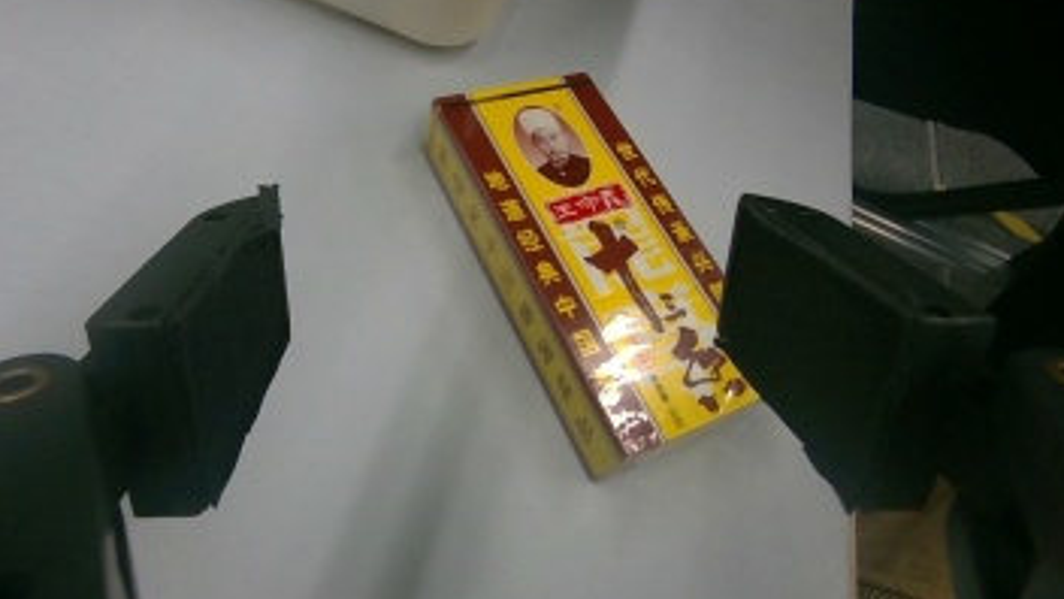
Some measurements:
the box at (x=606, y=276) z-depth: 18cm
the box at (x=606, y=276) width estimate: 6cm
